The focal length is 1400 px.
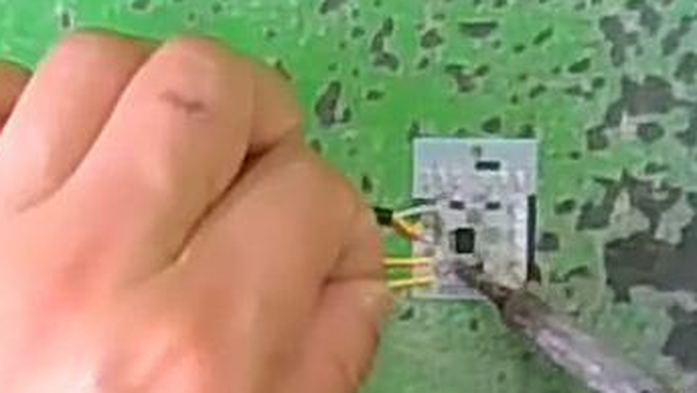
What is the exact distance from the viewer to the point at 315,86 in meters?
0.277

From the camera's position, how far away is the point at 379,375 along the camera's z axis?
28.1 centimetres

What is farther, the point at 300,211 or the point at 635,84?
the point at 635,84

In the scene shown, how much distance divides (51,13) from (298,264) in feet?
0.261

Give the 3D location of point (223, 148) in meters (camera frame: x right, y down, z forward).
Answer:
(-0.021, -0.008, 0.232)

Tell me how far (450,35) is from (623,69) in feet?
0.116

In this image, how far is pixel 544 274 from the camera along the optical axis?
28.4cm

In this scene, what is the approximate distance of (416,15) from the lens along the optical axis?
279 millimetres

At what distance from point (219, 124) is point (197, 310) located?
32 millimetres

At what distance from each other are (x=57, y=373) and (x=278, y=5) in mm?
93

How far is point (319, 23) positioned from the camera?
0.909 ft

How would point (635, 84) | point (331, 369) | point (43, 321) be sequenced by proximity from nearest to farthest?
point (43, 321) < point (331, 369) < point (635, 84)

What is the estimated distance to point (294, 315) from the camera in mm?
228

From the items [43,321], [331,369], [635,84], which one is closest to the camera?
[43,321]

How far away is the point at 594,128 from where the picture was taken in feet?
0.931

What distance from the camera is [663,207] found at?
0.286 m

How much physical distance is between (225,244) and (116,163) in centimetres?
2.2

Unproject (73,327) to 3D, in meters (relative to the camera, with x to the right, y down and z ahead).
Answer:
(-0.043, 0.021, 0.217)

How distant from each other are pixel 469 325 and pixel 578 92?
5.2 cm

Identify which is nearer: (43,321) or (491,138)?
(43,321)

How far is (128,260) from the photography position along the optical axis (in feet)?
0.722

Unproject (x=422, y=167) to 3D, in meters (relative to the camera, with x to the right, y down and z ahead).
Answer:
(0.015, -0.006, 0.279)

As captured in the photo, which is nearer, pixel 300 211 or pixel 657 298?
pixel 300 211
